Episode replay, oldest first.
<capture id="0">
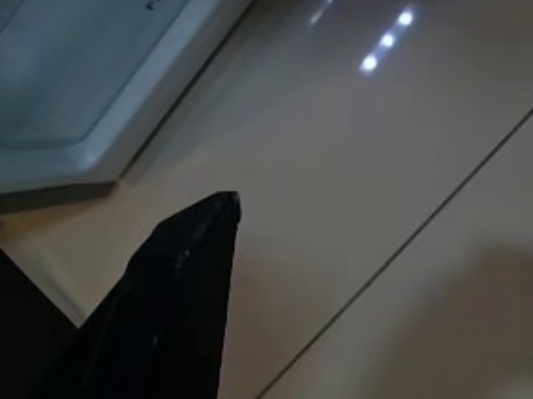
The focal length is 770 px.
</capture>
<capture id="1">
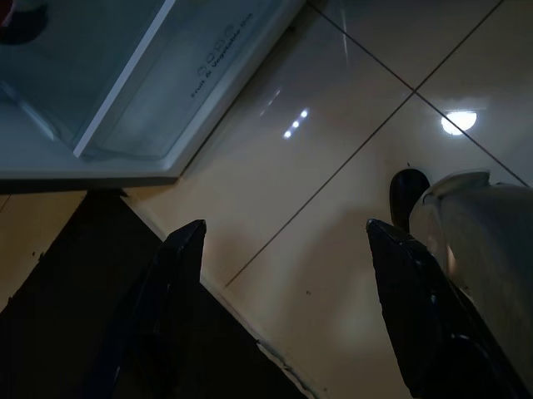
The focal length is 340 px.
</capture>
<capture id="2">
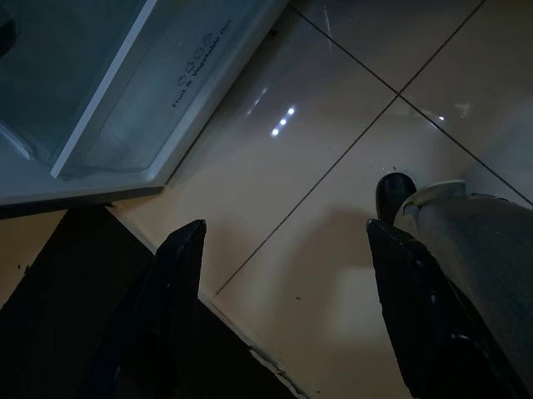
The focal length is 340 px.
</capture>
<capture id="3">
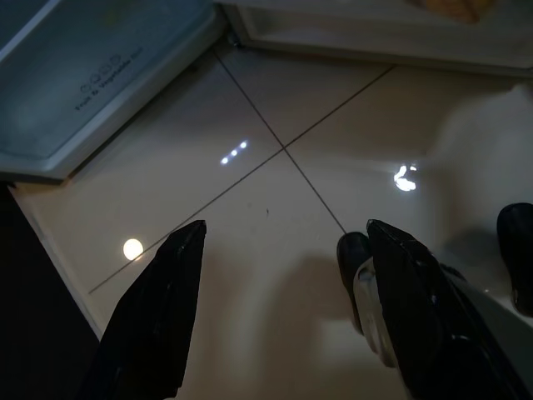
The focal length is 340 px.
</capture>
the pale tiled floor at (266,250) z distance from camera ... 24.6 in.
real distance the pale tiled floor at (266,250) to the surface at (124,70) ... 15.5 in.
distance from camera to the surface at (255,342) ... 24.2 in.
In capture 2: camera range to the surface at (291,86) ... 23.2 in.
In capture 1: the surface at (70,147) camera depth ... 16.4 in.
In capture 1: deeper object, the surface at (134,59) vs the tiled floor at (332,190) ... The tiled floor at (332,190).
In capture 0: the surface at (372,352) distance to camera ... 25.1 in.
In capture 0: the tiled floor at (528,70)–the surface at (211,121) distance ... 10.4 in.
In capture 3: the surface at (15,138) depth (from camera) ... 21.8 in.
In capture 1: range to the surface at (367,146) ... 23.3 in.
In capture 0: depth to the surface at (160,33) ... 22.8 in.
